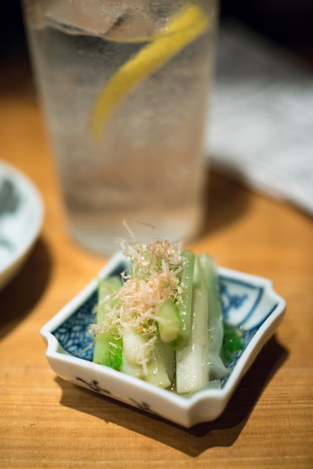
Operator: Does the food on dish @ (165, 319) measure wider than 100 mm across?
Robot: Nope.
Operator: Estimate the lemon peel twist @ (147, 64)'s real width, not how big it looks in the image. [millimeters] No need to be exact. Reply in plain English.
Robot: Edge to edge, the lemon peel twist @ (147, 64) spans 11 mm.
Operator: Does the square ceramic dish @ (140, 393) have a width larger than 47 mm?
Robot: Yep.
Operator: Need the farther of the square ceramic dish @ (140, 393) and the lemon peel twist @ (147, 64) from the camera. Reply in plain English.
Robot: Ranking the square ceramic dish @ (140, 393) and the lemon peel twist @ (147, 64) by depth, the farther comes out as the lemon peel twist.
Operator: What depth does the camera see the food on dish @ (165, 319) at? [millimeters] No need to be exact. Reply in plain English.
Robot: The food on dish @ (165, 319) lies at roughly 268 mm from the camera.
